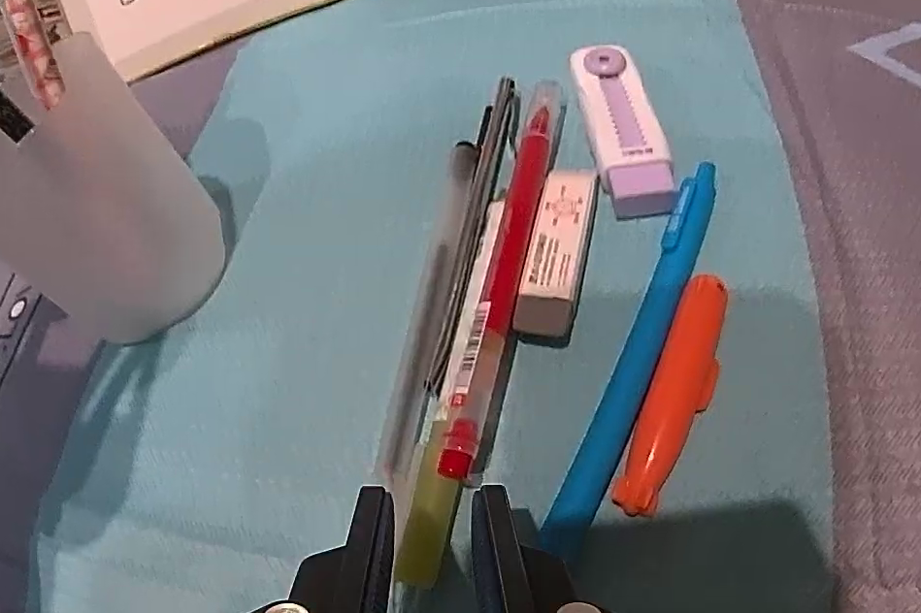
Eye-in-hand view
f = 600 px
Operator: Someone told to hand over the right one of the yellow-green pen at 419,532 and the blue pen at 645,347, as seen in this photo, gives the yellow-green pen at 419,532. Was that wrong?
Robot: yes
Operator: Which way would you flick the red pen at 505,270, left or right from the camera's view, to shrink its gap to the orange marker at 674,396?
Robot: right
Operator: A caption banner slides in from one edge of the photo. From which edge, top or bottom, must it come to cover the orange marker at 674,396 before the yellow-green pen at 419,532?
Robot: top
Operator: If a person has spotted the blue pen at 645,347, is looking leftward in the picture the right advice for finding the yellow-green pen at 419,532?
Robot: yes
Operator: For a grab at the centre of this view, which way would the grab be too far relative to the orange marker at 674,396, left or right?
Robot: left
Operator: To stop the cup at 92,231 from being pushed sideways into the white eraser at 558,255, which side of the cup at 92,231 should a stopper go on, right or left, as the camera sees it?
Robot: right
